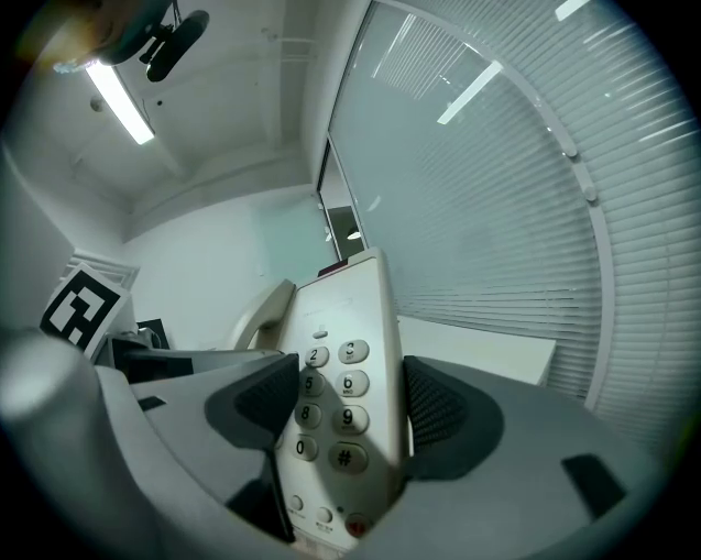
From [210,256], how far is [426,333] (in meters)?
2.214

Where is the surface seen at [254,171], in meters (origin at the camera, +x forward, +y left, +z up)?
(1.817, 1.303, 1.472)

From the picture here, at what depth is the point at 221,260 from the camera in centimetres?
162.4

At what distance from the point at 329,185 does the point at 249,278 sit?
149.7cm

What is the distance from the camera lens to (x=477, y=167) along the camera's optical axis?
0.355 meters

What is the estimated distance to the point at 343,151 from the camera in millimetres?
1031

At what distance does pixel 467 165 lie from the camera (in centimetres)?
37.9

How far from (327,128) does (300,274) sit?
4.866ft

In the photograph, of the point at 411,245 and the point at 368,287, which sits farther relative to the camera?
the point at 411,245

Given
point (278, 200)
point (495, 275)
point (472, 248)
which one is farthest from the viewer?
point (278, 200)

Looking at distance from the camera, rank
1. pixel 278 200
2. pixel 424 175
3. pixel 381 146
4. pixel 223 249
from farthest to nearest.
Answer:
pixel 278 200
pixel 223 249
pixel 381 146
pixel 424 175

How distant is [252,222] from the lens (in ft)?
5.741

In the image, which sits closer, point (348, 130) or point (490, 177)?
point (490, 177)

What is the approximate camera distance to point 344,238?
269.6 centimetres

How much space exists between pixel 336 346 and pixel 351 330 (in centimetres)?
1.5

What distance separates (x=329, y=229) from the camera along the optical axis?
1989mm

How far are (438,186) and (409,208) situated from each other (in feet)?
0.590

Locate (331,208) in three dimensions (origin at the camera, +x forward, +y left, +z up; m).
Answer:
(2.350, 0.281, 1.071)

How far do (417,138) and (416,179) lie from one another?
167 mm

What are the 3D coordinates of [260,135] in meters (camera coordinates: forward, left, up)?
(1.737, 1.301, 2.062)

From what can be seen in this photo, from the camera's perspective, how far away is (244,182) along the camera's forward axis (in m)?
1.771

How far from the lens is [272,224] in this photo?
1.808 meters

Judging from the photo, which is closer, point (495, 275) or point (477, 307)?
point (495, 275)
